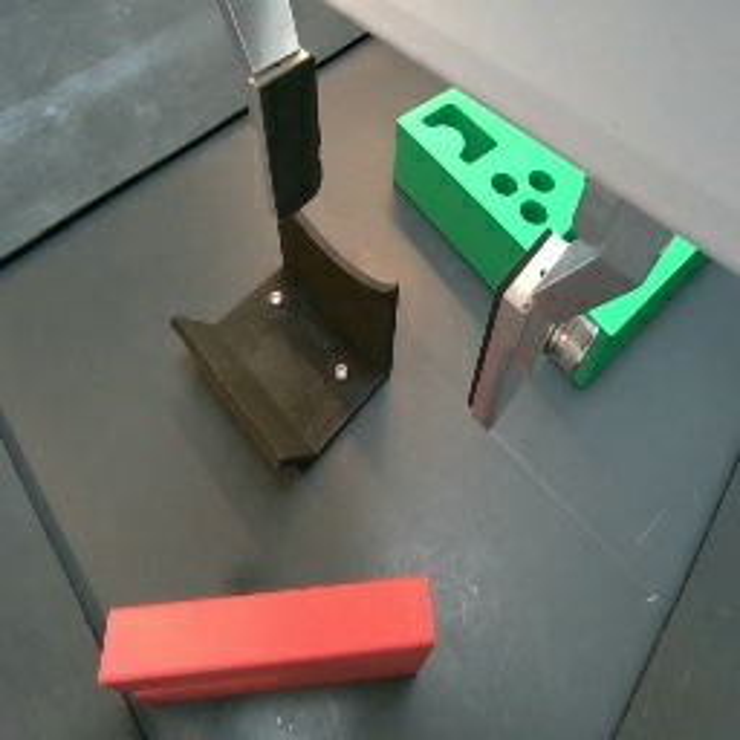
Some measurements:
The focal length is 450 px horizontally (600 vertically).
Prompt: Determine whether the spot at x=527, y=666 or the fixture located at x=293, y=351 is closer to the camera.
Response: spot at x=527, y=666

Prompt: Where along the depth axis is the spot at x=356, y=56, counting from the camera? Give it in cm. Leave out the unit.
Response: 54.5

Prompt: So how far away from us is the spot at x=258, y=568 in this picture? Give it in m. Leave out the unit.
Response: 0.281

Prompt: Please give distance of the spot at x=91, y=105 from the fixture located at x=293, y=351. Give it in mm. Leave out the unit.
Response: 271

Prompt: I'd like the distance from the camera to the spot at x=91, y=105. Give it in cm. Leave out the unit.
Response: 41.2

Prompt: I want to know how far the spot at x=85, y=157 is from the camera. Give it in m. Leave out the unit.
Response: 0.410

